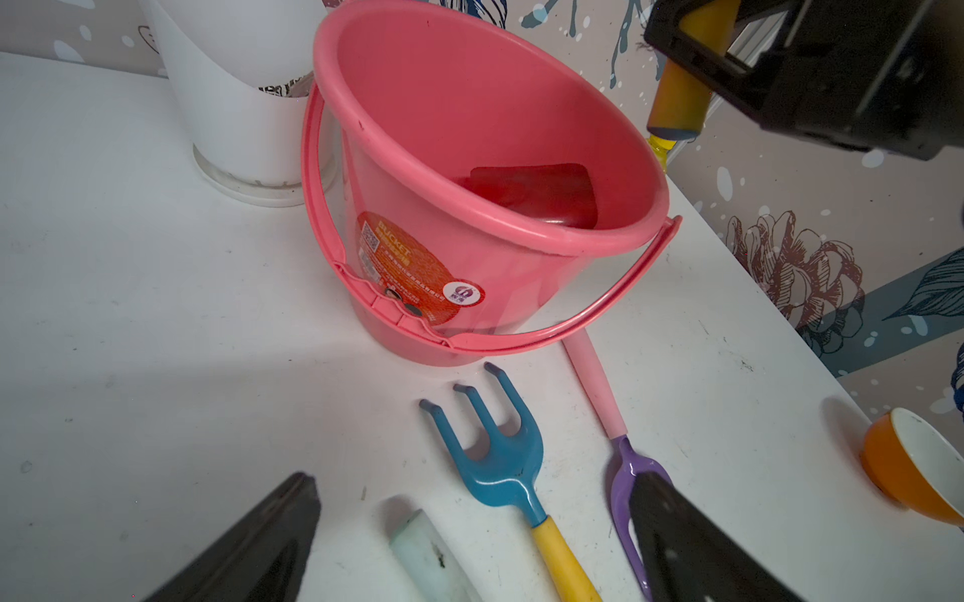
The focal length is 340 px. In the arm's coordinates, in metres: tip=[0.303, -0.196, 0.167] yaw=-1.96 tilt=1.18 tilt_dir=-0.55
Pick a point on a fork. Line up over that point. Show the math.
Fork: pixel (500, 477)
Going straight down, the gripper lands at: (389, 539)
Gap right in the image ≈ 0.068 m
Gap up in the image ≈ 0.033 m
Image right, in the arm's axes = (cos(yaw), sin(yaw)) = (cos(-1.96), sin(-1.96)) = (-0.379, -0.925)
Image up, in the arm's axes = (-sin(yaw), cos(yaw)) = (0.925, -0.379)
Move = gap right × image right + gap up × image up = 0.068 × (-0.379, -0.925) + 0.033 × (0.925, -0.379) = (0.005, -0.075) m
Target = tip + move = (0.303, -0.196) + (0.005, -0.075) = (0.308, -0.271) m
Distance to move = √(0.005² + (-0.075)²) = 0.075 m
Lined up before the move (within 0.02 m)? 0.075 ≥ 0.02, so no
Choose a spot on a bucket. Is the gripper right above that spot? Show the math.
Bucket: pixel (447, 99)
Going straight down, the gripper lands at: (389, 539)
Gap right in the image ≈ -0.016 m, ignoring height (the point only appears right of the landing spot because of the viewpoint)
Gap up in the image ≈ 0.263 m
Image right, in the arm's axes = (cos(yaw), sin(yaw)) = (cos(-1.96), sin(-1.96)) = (-0.379, -0.925)
Image up, in the arm's axes = (-sin(yaw), cos(yaw)) = (0.925, -0.379)
Move = gap right × image right + gap up × image up = -0.016 × (-0.379, -0.925) + 0.263 × (0.925, -0.379) = (0.249, -0.085) m
Target = tip + move = (0.303, -0.196) + (0.249, -0.085) = (0.552, -0.281) m
Distance to move = √(0.249² + (-0.085)²) = 0.263 m
Lined up (within 0.02 m)? 0.263 ≥ 0.02, so no
